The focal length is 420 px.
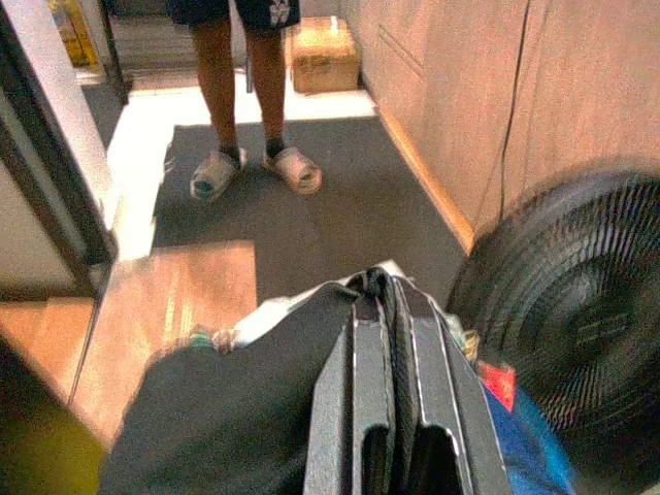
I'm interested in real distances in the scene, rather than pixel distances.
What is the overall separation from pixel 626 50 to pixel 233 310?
34.22 inches

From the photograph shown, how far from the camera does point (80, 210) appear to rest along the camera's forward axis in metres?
0.94

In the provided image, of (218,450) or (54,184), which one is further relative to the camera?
(54,184)

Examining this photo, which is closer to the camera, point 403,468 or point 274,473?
point 403,468

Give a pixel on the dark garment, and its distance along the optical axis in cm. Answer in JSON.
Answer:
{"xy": [237, 403], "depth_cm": 10.4}

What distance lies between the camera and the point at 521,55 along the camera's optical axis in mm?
831

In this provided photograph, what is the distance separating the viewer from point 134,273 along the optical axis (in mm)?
1055

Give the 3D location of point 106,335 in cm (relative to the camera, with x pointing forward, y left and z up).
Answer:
(93.4, 50.4, -19.1)

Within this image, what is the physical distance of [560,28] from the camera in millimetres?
726

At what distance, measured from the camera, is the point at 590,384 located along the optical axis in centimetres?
48.2

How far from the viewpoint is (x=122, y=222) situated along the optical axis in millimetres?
1178

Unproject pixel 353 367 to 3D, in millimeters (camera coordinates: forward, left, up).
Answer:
(72, -3, -20)

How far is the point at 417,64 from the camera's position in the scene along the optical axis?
1.27m

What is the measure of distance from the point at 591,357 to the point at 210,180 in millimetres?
1059

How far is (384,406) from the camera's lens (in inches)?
2.55

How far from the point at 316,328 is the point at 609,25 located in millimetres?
759

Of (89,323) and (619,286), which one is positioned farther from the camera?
(89,323)

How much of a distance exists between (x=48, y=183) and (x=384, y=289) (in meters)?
0.99
